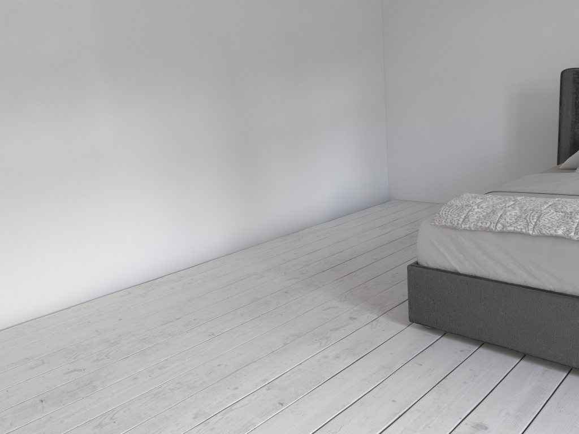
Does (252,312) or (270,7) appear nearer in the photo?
(252,312)

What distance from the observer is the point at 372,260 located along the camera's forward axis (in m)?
3.40

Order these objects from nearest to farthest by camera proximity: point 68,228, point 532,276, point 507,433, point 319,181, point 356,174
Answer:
1. point 507,433
2. point 532,276
3. point 68,228
4. point 319,181
5. point 356,174

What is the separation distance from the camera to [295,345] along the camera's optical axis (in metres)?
2.29

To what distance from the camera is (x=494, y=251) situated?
199cm

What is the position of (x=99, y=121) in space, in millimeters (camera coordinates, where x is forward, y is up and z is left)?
(3068, 576, 1161)

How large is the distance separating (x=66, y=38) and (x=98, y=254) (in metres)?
1.29

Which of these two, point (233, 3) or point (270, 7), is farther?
point (270, 7)

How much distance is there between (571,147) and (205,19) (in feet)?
9.00

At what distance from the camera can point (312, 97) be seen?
4.38 m

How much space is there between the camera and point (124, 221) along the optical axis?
10.6 ft

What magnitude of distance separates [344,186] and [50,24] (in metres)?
2.85

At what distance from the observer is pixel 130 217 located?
327 centimetres

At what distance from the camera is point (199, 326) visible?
2.58 m

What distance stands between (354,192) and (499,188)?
7.38 ft

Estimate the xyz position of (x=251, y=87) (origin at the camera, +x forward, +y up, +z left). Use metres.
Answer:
(3.88, 0.99, 0.30)

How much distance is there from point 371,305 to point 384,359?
560mm

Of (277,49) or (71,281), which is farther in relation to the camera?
(277,49)

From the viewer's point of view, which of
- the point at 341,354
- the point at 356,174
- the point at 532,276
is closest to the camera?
the point at 532,276

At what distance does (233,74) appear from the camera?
3.75 m

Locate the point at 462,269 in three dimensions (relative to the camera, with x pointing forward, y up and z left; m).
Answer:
(2.13, -0.23, -0.73)

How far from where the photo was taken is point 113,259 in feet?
10.6

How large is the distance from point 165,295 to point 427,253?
1.63 metres
